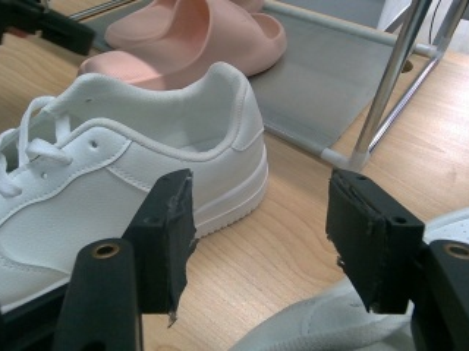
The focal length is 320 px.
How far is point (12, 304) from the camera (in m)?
0.173
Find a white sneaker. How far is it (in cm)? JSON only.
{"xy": [46, 196], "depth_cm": 16.5}
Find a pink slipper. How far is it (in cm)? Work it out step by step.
Location: (216, 32)
Opposite edges: (83, 61), (280, 26)
Size in pixels = √((280 − 83)² + (61 − 26)²) = 200 px
Physical size ≈ 23.0 cm
Depth = focal length × physical size / size in pixels = 320 × 23.0 / 200 = 36.8 cm
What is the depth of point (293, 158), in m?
0.290
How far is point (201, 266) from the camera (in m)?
0.221
